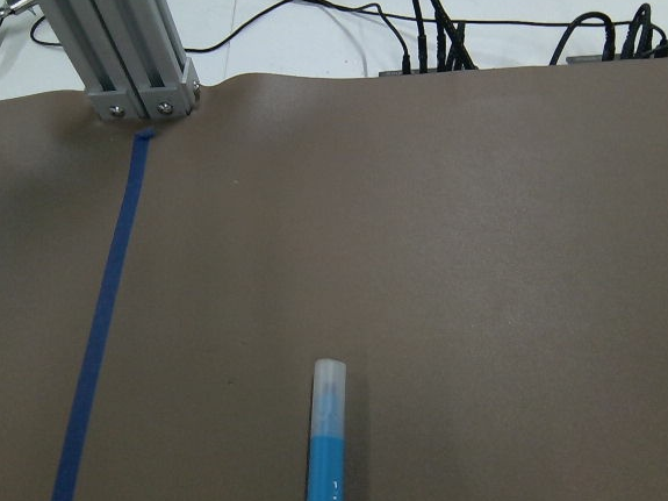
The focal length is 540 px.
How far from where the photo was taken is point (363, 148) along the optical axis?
0.34m

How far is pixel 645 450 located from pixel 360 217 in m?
0.18

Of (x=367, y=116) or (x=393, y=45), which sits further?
(x=393, y=45)

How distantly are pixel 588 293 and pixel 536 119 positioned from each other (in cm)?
12.5

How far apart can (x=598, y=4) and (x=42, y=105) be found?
543mm

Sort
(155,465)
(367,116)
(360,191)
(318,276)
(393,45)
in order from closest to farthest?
1. (155,465)
2. (318,276)
3. (360,191)
4. (367,116)
5. (393,45)

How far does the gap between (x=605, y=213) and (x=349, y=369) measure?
171 mm

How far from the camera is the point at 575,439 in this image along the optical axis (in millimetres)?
242

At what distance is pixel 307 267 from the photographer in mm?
298

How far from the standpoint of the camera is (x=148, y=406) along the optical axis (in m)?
0.26

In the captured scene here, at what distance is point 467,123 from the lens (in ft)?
1.13

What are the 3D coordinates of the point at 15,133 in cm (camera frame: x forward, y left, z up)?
(37.1, 22.2, 8.2)

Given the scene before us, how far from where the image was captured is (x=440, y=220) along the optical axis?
1.012 ft

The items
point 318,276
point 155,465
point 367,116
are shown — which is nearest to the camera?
point 155,465

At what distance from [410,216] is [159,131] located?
178 mm

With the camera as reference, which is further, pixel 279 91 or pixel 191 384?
pixel 279 91

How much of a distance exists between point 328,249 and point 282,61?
319 millimetres

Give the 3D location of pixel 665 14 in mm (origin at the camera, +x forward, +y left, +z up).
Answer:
(543, -339, 241)

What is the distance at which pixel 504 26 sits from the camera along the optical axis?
553mm

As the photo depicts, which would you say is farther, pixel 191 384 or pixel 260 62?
pixel 260 62

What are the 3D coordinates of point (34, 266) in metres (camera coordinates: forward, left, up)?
(0.312, 0.175, -0.009)

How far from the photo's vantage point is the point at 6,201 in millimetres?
340

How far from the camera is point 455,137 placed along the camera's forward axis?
1.116 ft
